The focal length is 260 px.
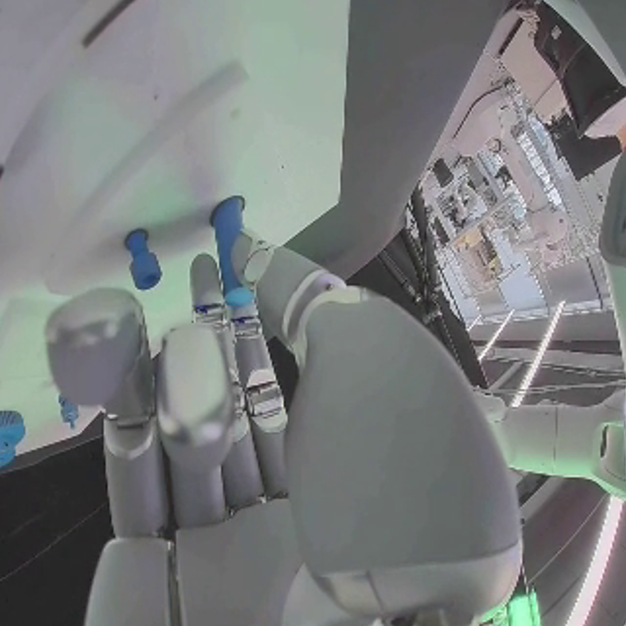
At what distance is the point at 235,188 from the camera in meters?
0.133

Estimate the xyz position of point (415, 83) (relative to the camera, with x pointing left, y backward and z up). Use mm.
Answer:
(-70, -150, 128)

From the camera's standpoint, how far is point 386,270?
673 millimetres

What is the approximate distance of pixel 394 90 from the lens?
14.6 cm

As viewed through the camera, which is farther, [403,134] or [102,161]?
[403,134]

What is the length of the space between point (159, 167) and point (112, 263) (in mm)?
48

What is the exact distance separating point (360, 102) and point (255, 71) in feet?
0.257

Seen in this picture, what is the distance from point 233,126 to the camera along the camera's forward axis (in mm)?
100

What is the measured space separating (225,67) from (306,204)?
128mm

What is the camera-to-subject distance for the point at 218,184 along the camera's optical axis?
120 mm

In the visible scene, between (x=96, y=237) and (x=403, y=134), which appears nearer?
(x=96, y=237)

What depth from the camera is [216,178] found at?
0.116 meters

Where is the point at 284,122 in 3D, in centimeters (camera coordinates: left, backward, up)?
(1.4, -11.8, 7.5)

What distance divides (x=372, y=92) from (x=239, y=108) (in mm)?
87

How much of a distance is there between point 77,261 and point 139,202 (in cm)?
3.6

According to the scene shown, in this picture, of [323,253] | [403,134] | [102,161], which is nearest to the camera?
[102,161]

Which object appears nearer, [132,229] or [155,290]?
[132,229]

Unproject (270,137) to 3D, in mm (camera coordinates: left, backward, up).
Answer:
(21, -120, 70)

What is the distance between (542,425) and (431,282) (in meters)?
0.394

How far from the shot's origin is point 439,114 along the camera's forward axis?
205 millimetres

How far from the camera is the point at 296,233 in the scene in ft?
0.767

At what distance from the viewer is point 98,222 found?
0.275 feet

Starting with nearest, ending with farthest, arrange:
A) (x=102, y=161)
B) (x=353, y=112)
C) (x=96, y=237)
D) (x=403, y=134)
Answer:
(x=102, y=161) < (x=96, y=237) < (x=353, y=112) < (x=403, y=134)
